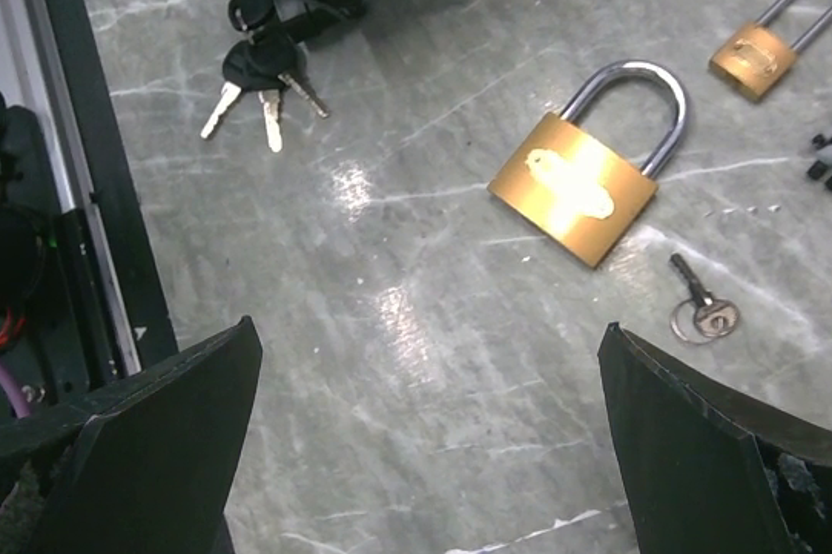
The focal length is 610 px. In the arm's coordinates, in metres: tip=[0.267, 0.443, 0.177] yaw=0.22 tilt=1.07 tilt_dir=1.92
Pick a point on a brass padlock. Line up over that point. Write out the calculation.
Brass padlock: pixel (565, 181)
Where the gripper would land: (517, 358)
Gap right in the image ~ 0.028 m
Gap up in the image ~ 0.083 m
Image right, in the arm's axes = (cos(yaw), sin(yaw)) = (cos(0.22), sin(0.22)) = (0.976, 0.218)
Image up, in the arm's axes = (-sin(yaw), cos(yaw)) = (-0.218, 0.976)
Move = gap right * image right + gap up * image up = 0.028 * (0.976, 0.218) + 0.083 * (-0.218, 0.976) = (0.009, 0.087) m
New position = tip + move = (0.267, 0.443) + (0.009, 0.087) = (0.276, 0.530) m
Length of the move = sqrt(0.009**2 + 0.087**2) = 0.087 m
Lined up already (within 0.02 m)? 0.087 >= 0.02, so no
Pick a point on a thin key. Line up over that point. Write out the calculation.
Thin key: pixel (231, 92)
Where the gripper would land: (517, 358)
Gap right in the image ~ -0.168 m
Gap up in the image ~ 0.157 m
Image right, in the arm's axes = (cos(yaw), sin(yaw)) = (cos(0.22), sin(0.22)) = (0.976, 0.218)
Image up, in the arm's axes = (-sin(yaw), cos(yaw)) = (-0.218, 0.976)
Move = gap right * image right + gap up * image up = -0.168 * (0.976, 0.218) + 0.157 * (-0.218, 0.976) = (-0.198, 0.117) m
New position = tip + move = (0.267, 0.443) + (-0.198, 0.117) = (0.069, 0.560) m
Length of the move = sqrt((-0.198)**2 + 0.117**2) = 0.230 m
Lined up already (within 0.02 m)? 0.230 >= 0.02, so no
